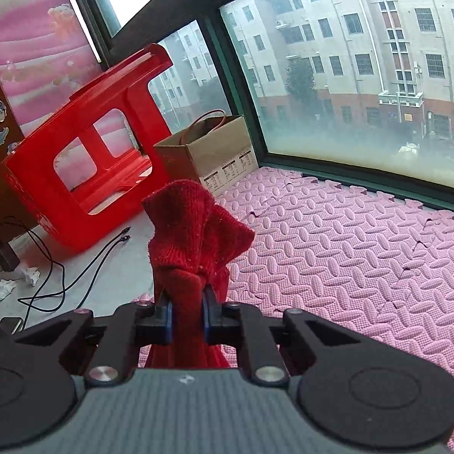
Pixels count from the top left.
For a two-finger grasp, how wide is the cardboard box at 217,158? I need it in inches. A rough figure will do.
8 in
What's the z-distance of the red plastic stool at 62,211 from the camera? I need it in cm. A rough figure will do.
58 cm
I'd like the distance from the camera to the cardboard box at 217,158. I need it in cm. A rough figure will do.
59 cm
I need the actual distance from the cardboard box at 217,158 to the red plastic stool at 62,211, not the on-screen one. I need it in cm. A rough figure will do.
35 cm
